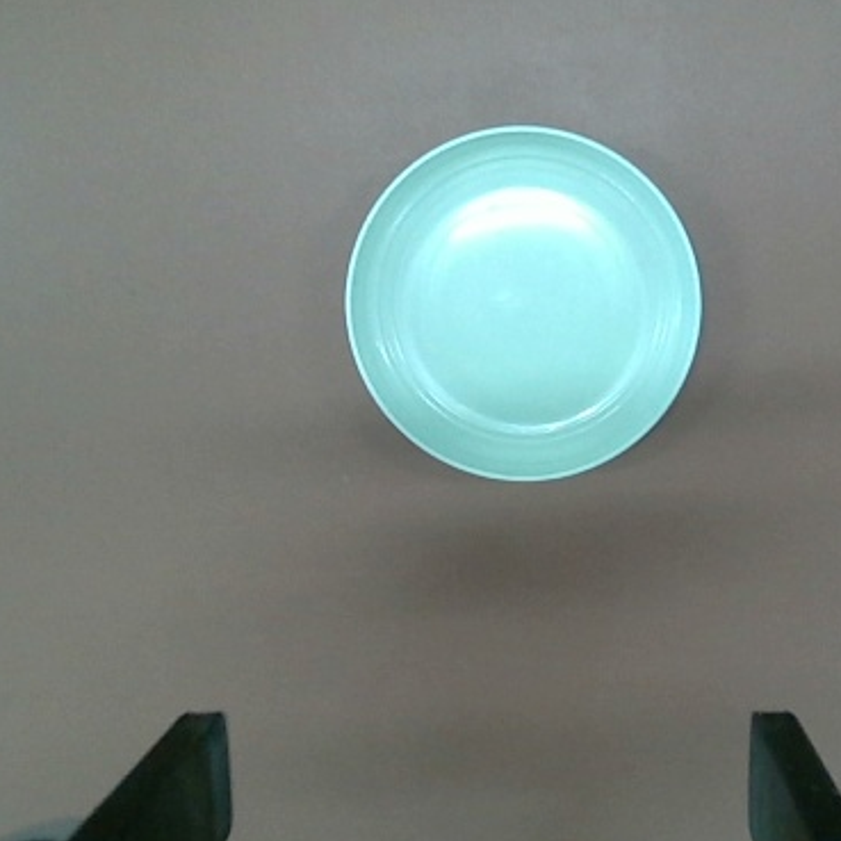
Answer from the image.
I'm curious how wide the green plate is. Answer in cm. Leave out the unit.
19.8
